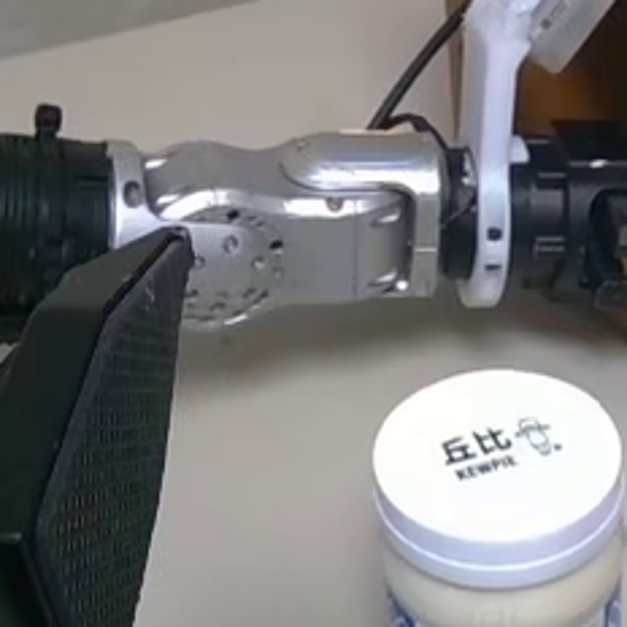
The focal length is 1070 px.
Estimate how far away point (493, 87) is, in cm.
33.2
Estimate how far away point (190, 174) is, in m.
0.325
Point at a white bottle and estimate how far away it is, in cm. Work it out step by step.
Location: (495, 460)
Opposite edges: (385, 552), (622, 552)
Size in pixels = 622 - 385 = 237 px
Physical size ≈ 5.1 cm
Distance = focal length · physical size / size in pixels = 1070 · 5.1 / 237 = 23.0 cm
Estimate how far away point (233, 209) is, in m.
0.322
